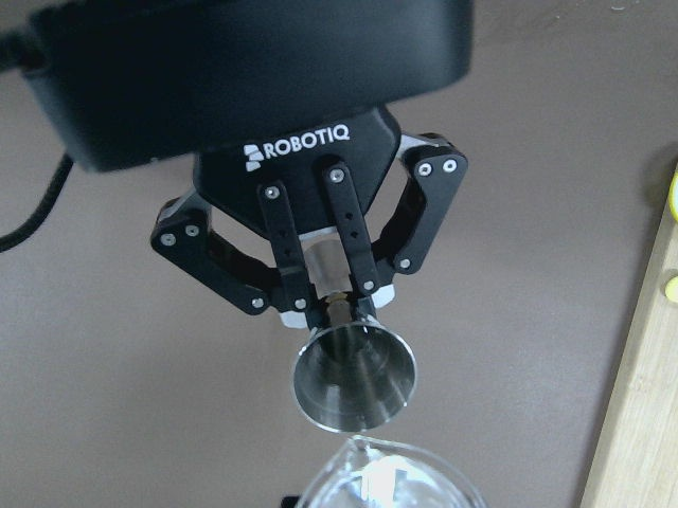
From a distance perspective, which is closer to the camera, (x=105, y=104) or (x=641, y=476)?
(x=105, y=104)

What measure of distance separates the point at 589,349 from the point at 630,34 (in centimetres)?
24.7

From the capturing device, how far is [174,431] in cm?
39.2

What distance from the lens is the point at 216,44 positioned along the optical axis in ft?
0.252

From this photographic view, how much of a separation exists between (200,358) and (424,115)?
10.03 inches

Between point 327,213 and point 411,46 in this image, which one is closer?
point 411,46

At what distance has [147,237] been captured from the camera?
0.371m

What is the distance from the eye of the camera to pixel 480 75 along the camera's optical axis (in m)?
0.367

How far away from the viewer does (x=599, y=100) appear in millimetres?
373

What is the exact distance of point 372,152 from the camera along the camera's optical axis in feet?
0.598

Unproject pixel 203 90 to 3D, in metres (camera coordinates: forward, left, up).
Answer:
(0.081, 0.023, 0.027)

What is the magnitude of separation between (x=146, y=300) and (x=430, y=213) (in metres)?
0.264

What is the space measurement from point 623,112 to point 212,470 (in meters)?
0.431

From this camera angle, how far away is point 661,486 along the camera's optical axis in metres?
0.401

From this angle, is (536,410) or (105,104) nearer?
(105,104)

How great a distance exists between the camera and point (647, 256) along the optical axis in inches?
15.42

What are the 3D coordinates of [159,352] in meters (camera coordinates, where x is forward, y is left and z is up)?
(0.383, 0.141, -0.079)

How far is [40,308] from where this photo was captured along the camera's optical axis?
37.4cm

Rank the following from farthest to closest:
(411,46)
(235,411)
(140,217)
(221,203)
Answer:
(235,411), (140,217), (221,203), (411,46)

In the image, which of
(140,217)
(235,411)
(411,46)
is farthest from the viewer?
(235,411)

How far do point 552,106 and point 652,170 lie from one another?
96 millimetres

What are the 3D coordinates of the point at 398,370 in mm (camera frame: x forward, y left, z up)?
(189, -23, -46)

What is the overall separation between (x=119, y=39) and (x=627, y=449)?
45.9cm
